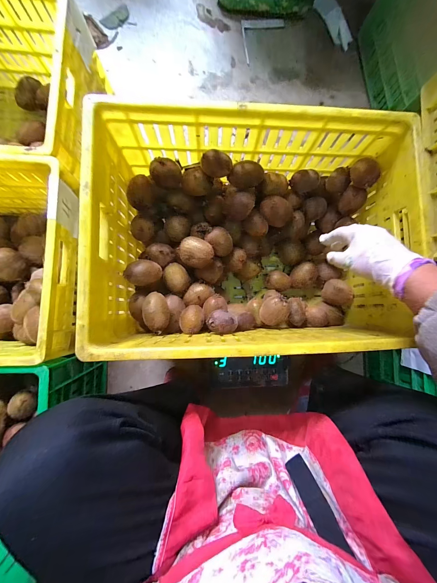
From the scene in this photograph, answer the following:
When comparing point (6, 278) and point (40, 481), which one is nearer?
point (40, 481)

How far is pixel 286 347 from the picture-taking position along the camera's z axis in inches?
13.18

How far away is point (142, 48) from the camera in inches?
29.78

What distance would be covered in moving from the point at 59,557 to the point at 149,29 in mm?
1175

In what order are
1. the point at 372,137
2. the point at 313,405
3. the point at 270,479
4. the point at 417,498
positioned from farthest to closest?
1. the point at 313,405
2. the point at 270,479
3. the point at 372,137
4. the point at 417,498

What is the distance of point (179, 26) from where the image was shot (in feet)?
2.55

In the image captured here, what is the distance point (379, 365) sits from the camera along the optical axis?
63.5 cm

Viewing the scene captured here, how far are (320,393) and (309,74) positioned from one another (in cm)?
94.6

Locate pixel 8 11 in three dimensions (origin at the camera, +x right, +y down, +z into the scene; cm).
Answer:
(-43.1, -57.8, 54.9)

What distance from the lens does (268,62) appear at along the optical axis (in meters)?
0.78

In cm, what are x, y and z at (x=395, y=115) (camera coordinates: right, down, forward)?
(26.4, -26.0, 35.8)

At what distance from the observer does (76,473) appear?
0.28 m

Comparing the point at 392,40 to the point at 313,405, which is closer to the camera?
the point at 313,405

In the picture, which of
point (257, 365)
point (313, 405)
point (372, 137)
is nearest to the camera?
point (372, 137)

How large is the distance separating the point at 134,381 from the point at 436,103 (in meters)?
0.89

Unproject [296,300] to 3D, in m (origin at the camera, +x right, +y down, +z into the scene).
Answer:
(0.160, 0.018, 0.506)

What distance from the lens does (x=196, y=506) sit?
0.34m

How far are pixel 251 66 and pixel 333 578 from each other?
1.08 meters

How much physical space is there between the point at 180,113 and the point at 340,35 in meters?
0.82

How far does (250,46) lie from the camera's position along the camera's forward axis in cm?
77.5

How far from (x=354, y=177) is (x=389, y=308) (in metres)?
0.24

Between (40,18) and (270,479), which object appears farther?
(40,18)

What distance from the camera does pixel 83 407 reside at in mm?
315
